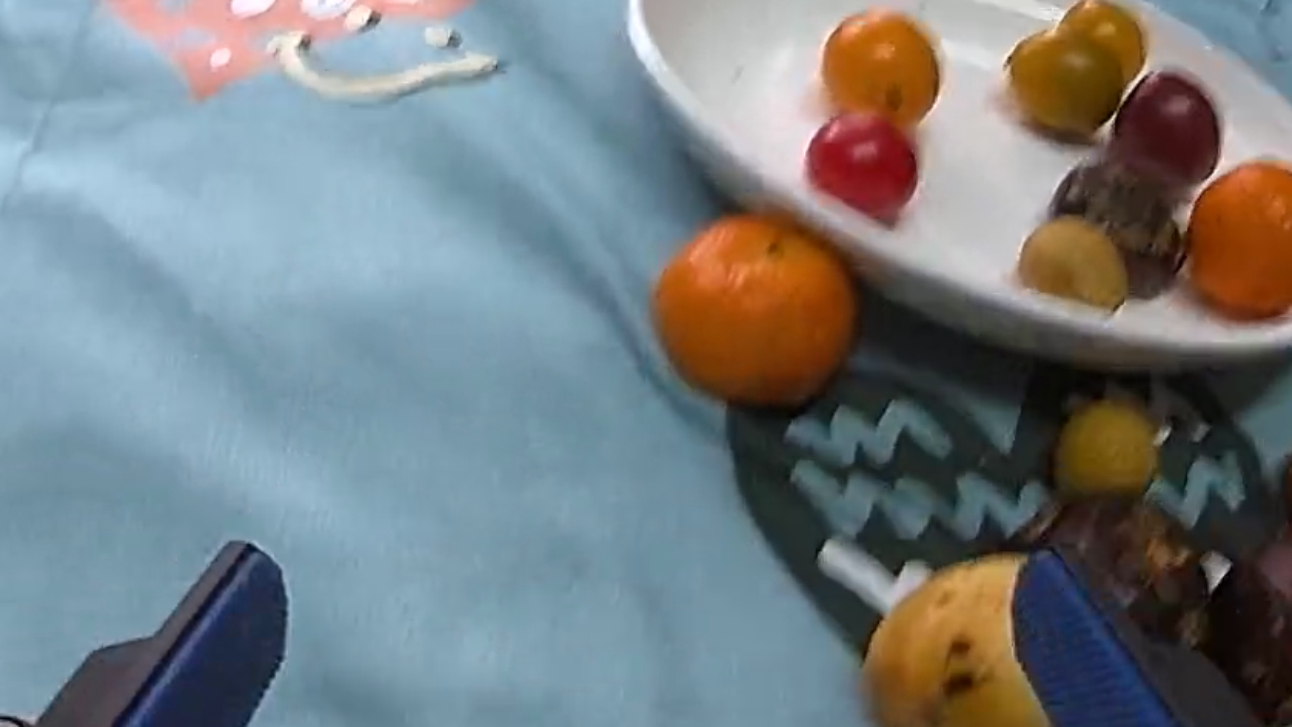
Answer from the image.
Q: If a person carried the small yellow fruit located at column 949, row 693 to the plate located at column 735, row 5, would they be moving it farther from the camera or closer to the camera?
A: farther
Q: right or left: where does the orange fruit located at column 752, row 304 have to go to get to the small yellow fruit located at column 949, row 693?
A: right
Q: Would the red tomato located at column 863, row 157 have to shift to the right or to the left to be centred horizontally in the shot?
A: left
Q: Relative to the small yellow fruit located at column 949, row 693, is the plate located at column 735, row 5 on the left or the right in the image?
A: left
Q: Up or down in the image: which way must the plate located at column 735, row 5 move to reach the orange fruit located at column 752, row 304?
A: down
Q: Is the orange fruit located at column 752, row 304 narrow enough relative to a 0.1 meters gripper opening?
A: yep
Q: relative to the camera, is the red tomato located at column 863, row 157 farther or closer than the small yellow fruit located at column 949, row 693?
A: farther
Q: If the robot picked up the small yellow fruit located at column 949, row 693, which way would it have to carry it in the image to reach the orange fruit located at column 752, row 304, down or up?
A: up
